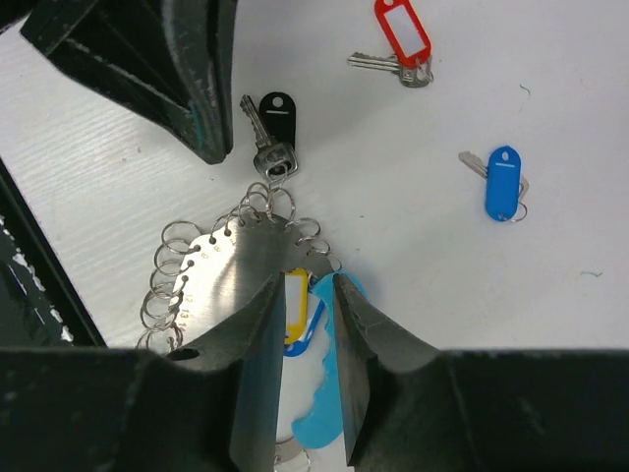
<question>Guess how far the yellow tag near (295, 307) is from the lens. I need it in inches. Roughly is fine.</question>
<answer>9 in</answer>
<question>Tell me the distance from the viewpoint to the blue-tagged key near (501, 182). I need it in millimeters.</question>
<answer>245 mm</answer>
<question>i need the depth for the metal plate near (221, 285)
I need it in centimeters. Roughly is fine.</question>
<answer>23 cm</answer>
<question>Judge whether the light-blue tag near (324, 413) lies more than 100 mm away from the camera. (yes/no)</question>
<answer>yes</answer>
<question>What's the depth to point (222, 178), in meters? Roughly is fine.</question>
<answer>0.23 m</answer>
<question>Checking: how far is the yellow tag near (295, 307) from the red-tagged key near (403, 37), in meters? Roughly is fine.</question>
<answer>0.18 m</answer>
